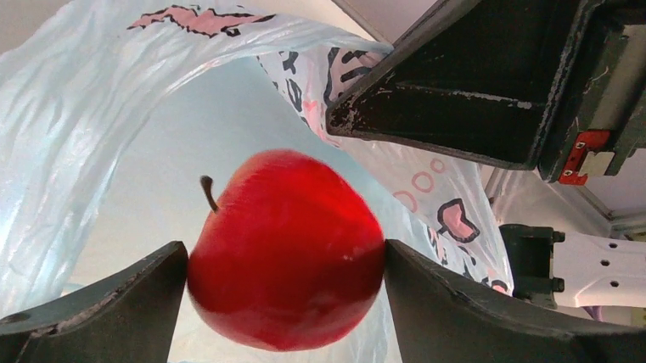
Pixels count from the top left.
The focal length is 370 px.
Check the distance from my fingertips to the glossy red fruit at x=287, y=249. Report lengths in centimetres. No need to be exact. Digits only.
3

